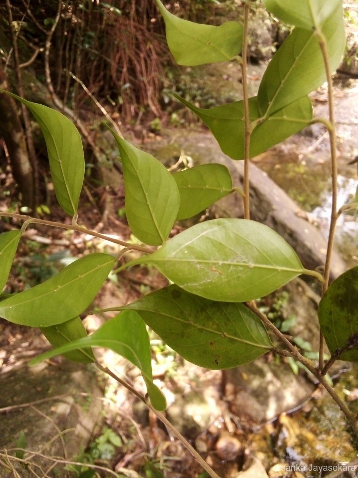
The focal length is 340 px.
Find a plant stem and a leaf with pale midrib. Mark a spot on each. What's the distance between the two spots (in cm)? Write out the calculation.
Plant stem: pixel (332, 176), depth ≈ 18.6 cm
Leaf with pale midrib: pixel (227, 260), depth ≈ 17.8 cm
Offset in the image plane ≈ 7.4 cm
Depth offset = 18.6 - 17.8 = 0.8 cm
Straight-line distance = sqrt(offset in the image plane^2 + depth offset^2) = sqrt(7.4^2 + 0.8^2) = 7.4 cm
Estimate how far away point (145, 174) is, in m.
0.204
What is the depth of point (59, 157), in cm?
22.7
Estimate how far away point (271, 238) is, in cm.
18.8
